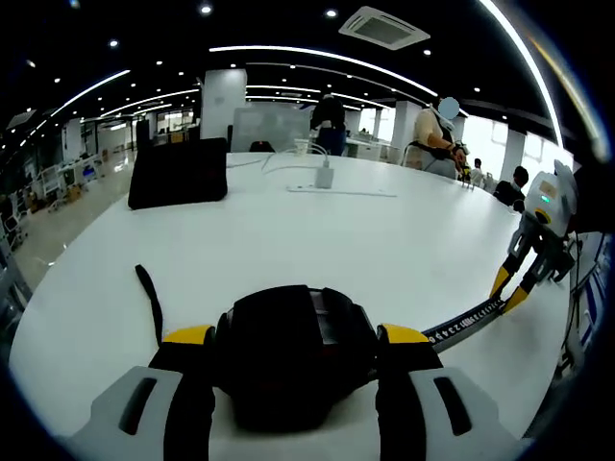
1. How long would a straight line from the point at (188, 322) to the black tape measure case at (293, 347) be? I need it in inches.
5.3 inches
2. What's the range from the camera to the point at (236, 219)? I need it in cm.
32.4 centimeters
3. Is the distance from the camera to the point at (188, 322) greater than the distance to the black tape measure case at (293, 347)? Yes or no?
Yes
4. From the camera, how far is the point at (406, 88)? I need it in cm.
371.5 centimeters
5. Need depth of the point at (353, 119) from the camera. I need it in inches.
210.8 inches
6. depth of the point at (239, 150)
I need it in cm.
107.7 centimeters
